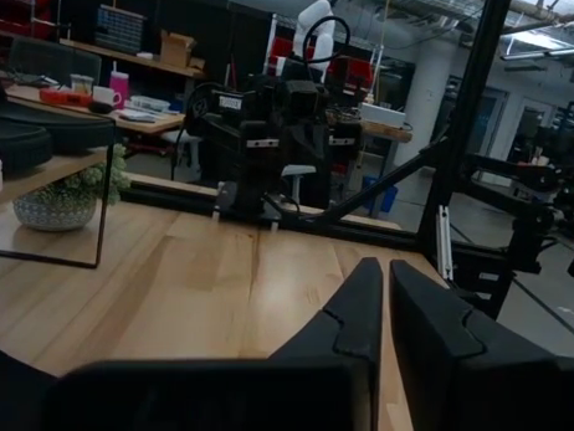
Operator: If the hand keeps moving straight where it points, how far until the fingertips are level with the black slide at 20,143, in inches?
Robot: The black slide at 20,143: 7.7 in.
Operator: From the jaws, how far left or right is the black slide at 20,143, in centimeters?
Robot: Best guess: 25.3 cm left.
